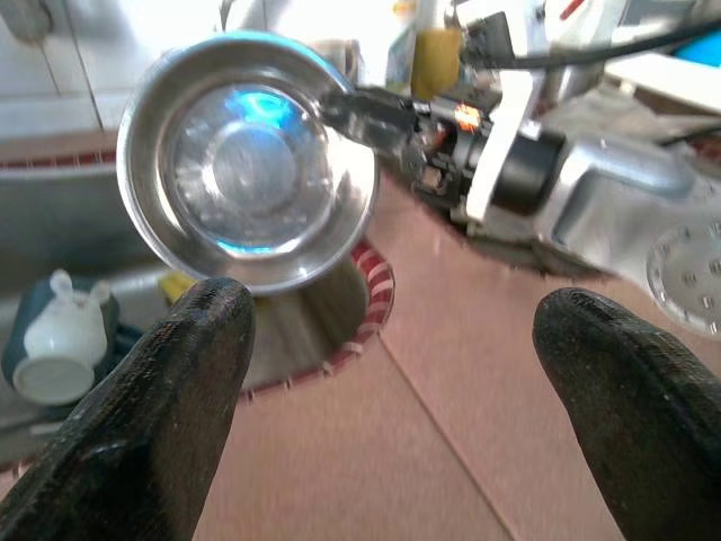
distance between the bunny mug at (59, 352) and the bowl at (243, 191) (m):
0.22
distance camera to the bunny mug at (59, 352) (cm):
36
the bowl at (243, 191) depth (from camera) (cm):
29
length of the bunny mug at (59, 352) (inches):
4
